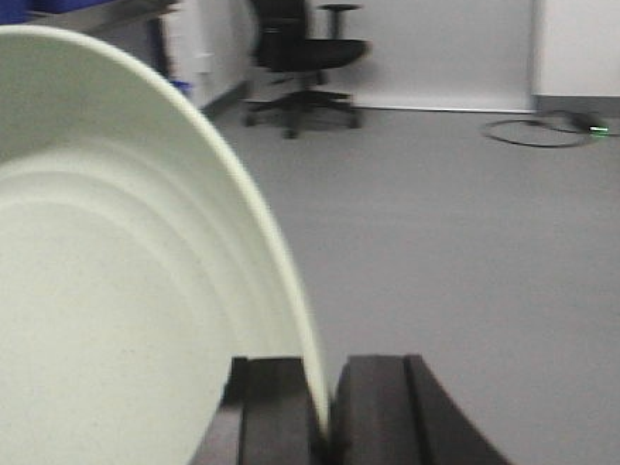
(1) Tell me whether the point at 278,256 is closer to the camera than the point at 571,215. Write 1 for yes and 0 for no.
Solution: 1
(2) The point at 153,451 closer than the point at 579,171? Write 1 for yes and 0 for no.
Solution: 1
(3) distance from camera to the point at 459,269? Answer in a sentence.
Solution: From where the picture was taken, the point at 459,269 is about 7ft away.
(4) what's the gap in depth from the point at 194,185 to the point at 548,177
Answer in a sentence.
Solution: Behind the point at 194,185, at a greater camera distance, sits the point at 548,177, by 9ft.
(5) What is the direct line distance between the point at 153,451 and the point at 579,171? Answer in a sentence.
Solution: From the point at 153,451 to the point at 579,171 it is 10ft.
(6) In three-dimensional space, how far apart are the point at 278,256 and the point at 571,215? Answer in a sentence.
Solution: distance from the point at 278,256 to the point at 571,215 is roughly 8ft
